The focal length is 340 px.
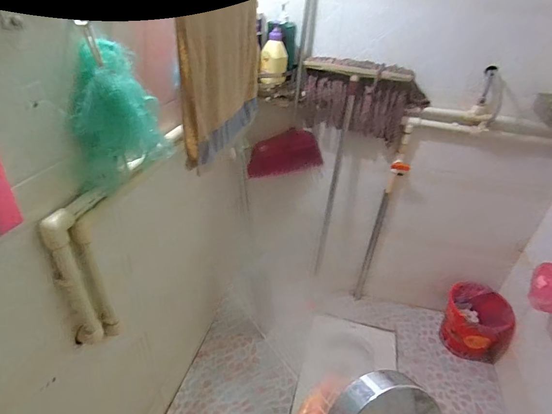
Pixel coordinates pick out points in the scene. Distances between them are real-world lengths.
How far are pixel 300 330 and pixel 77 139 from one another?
1.245m

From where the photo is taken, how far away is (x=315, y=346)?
4.977 ft

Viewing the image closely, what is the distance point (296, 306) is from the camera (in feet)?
5.096

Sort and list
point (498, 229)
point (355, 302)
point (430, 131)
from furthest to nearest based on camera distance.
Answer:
point (355, 302), point (498, 229), point (430, 131)

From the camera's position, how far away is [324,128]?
1.340 meters

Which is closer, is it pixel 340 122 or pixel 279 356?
pixel 340 122

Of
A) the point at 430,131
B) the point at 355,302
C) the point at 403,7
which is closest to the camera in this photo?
the point at 403,7

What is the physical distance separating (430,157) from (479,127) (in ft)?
0.645

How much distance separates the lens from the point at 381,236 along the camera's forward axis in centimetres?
158.5

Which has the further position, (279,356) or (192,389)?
(279,356)

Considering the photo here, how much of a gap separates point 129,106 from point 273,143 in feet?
2.957

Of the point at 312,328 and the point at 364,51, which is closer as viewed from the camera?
the point at 364,51

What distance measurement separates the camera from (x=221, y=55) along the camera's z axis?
23.52 inches

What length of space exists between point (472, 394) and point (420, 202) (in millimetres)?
802

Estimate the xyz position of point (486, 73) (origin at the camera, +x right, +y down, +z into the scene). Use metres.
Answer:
(0.704, -0.448, 1.142)

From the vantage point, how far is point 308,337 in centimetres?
152.6

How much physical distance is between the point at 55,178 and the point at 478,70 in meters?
1.257

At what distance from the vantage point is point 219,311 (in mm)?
1383

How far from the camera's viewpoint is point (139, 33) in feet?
2.277

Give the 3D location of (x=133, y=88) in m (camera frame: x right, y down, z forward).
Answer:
(-0.238, -0.198, 0.572)

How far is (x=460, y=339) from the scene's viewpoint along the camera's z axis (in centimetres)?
144.2

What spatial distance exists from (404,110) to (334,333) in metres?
0.995

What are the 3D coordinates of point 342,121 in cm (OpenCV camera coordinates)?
(24.9, -32.4, 128.8)
